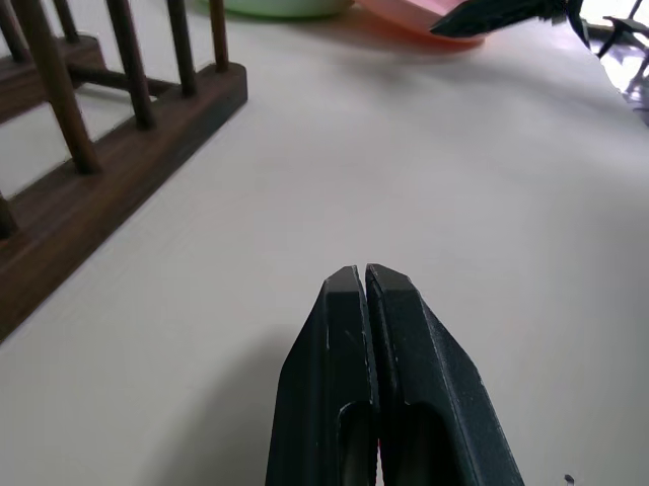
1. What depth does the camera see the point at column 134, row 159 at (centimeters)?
It's 16.6 cm away.
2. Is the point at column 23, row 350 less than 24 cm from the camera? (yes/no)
yes
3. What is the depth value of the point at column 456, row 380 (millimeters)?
I'd estimate 64 mm.
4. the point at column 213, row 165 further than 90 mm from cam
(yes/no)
yes
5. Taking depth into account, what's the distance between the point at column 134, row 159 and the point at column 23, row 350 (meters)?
approx 0.083 m
